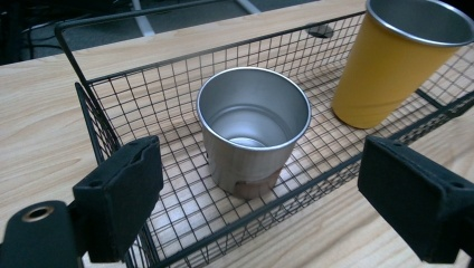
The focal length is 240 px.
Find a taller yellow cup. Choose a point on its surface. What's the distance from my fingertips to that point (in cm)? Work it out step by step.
Where the fingertips would meet: at (257, 150), depth ≈ 11.4 cm
Taller yellow cup: at (400, 59), depth ≈ 19.1 cm
Ahead = object depth - fingertip depth = 19.1 - 11.4 = 7.7 cm
Right of the fingertips ≈ 12.0 cm
Down from the fingertips ≈ -6.7 cm
Straight-line distance = sqrt(ahead^2 + right^2 + down^2) = sqrt(7.7^2 + 12.0^2 + (-6.7)^2) = 15.8 cm
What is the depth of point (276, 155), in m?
0.156
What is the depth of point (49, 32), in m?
1.399
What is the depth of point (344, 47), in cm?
36.9
